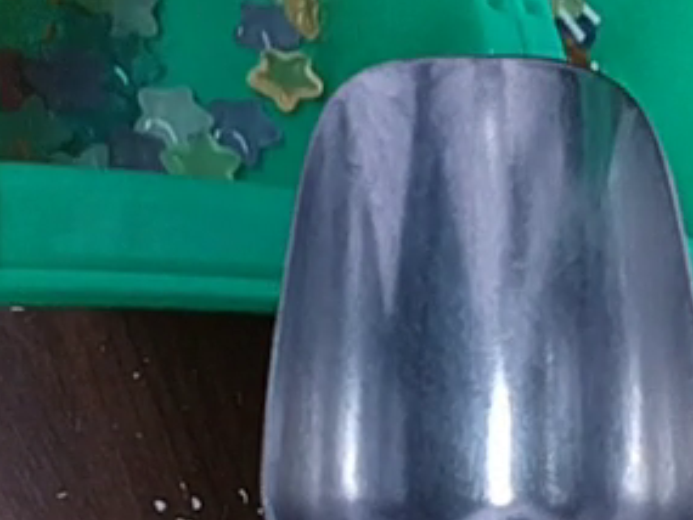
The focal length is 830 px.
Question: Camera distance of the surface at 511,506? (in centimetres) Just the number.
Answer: 8.8

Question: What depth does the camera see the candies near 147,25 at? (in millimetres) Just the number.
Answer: 238

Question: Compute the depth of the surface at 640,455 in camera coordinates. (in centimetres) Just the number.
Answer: 9.0

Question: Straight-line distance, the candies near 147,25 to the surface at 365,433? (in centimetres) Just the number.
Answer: 18.1

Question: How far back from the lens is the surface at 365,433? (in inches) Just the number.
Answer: 3.7

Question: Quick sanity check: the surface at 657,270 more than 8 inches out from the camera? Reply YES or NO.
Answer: NO

